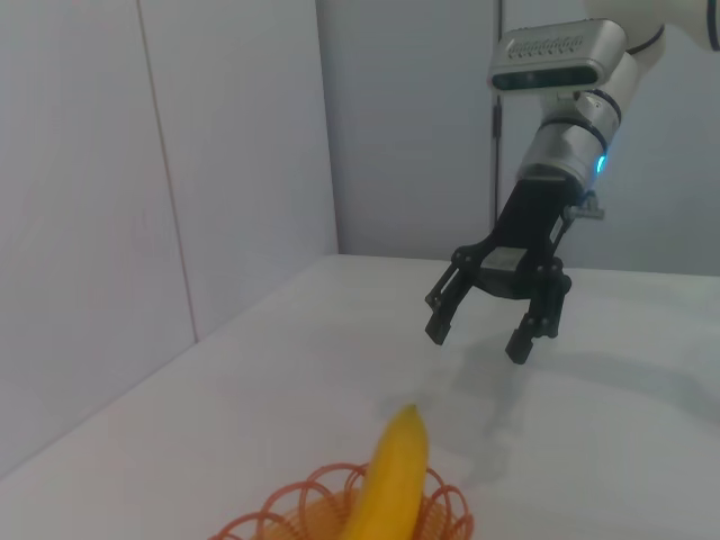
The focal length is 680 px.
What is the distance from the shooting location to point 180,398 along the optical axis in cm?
65.5

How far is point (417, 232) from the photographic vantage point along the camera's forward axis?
105.8 centimetres

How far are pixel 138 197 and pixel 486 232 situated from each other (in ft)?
1.785

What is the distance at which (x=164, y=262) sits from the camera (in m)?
0.698

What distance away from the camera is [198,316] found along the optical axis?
761 millimetres

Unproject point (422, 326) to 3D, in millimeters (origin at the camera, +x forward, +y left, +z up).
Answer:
(778, -80, -61)

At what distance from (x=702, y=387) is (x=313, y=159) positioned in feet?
1.958

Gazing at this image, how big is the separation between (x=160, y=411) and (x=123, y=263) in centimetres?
14.1

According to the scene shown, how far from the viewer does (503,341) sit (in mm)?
727

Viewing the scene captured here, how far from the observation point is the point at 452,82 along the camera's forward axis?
38.00 inches

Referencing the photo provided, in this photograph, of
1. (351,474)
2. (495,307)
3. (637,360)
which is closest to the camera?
(351,474)

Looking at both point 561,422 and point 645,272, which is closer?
point 561,422

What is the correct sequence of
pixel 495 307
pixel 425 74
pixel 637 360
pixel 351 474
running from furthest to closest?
pixel 425 74
pixel 495 307
pixel 637 360
pixel 351 474

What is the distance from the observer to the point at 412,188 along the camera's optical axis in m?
1.037

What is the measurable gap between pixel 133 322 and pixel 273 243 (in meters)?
0.280

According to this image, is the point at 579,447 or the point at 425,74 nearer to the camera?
the point at 579,447

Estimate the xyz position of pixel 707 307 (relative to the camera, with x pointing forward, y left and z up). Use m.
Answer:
(0.786, -0.402, -0.040)

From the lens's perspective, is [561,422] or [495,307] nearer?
[561,422]

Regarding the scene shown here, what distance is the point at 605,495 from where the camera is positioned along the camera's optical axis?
475mm

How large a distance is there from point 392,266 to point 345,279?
8.3cm

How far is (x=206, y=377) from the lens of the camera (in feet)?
2.273

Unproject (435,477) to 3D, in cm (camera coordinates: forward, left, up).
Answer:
(50.0, -6.1, -14.9)

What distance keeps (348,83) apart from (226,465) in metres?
0.652
